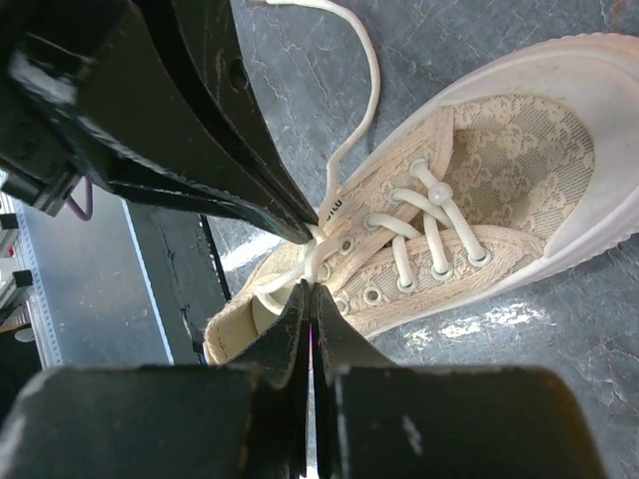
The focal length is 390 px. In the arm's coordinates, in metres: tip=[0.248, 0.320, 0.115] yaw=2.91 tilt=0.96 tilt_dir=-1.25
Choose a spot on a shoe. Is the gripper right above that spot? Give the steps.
Shoe: at (506, 184)
Going straight down, the gripper lands at: (359, 280)
Offset right in the image ≈ 0.055 m
Offset up in the image ≈ 0.043 m
Image right, in the arm's axes = (cos(yaw), sin(yaw)) = (cos(2.91), sin(2.91)) = (-0.973, 0.230)
Image up, in the arm's axes = (-sin(yaw), cos(yaw)) = (-0.230, -0.973)
Move = offset right × image right + offset up × image up = 0.055 × (-0.973, 0.230) + 0.043 × (-0.230, -0.973) = (-0.063, -0.029) m
New position = tip + move = (0.248, 0.320) + (-0.063, -0.029) = (0.185, 0.291) m
Distance to move = √((-0.063)² + (-0.029)²) = 0.069 m
Lined up (within 0.02 m)? 0.069 ≥ 0.02, so no
